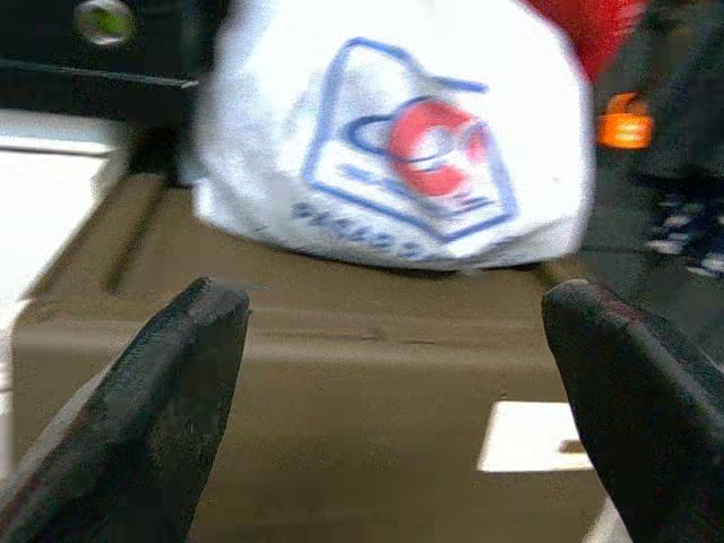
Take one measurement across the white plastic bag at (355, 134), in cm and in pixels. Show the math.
Physical size ≈ 31.1 cm
Edge pixels: (195, 134), (588, 134)
Size in pixels = 588 - 195 = 393 px
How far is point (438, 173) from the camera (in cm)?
29.2
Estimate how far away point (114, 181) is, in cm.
33.9
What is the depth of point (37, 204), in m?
0.309
